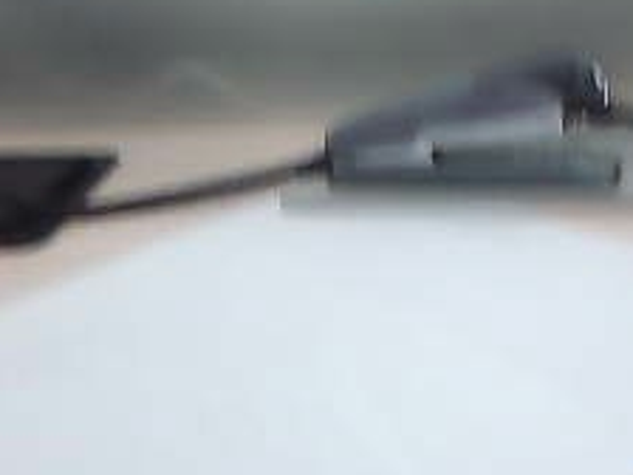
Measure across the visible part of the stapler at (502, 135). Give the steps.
Physical size: about 5.4 cm
Opposite edges: (501, 190), (504, 68)
Apparent size = sqrt((504 - 501)^2 + (190 - 68)^2) = 122 px
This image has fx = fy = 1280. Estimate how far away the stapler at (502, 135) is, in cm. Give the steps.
Distance = focal length * physical size / apparent size = 1280 * 5.4 / 122 = 56.7 cm
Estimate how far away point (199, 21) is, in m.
0.668
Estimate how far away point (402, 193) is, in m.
0.587
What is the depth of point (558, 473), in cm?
39.0
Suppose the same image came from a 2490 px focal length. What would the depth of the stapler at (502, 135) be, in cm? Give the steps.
Distance = focal length * physical size / apparent size = 2490 * 5.4 / 122 = 110.2 cm
